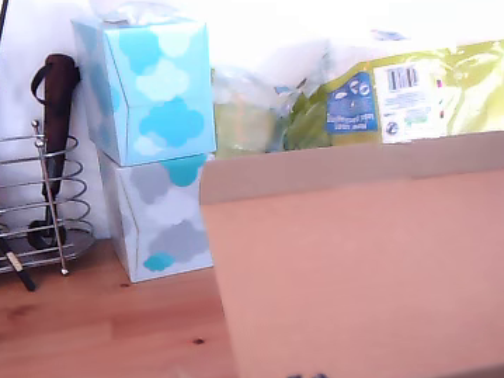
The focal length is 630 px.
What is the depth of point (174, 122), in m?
0.568
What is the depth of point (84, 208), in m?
0.676
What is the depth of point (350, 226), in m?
0.364
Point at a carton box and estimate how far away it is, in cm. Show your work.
Location: (146, 73)
Opposite edges: (139, 27), (150, 162)
Size in pixels = sqrt((150 - 139)**2 + (162 - 27)**2) = 135 px
Real size ~ 11.4 cm
Depth = focal length * real size / size in pixels = 630 * 11.4 / 135 = 53.2 cm
